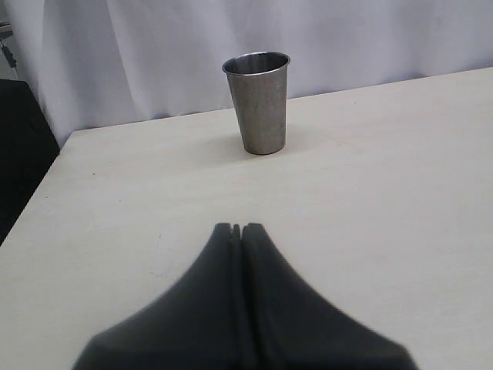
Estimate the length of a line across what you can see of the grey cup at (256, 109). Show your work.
Real size ≈ 14.0 cm
Endpoints: (256, 52), (256, 153)
Size in the image = 153 - 52 = 101 px
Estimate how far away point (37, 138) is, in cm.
58.5
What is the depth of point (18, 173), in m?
0.537
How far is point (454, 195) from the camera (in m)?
0.406
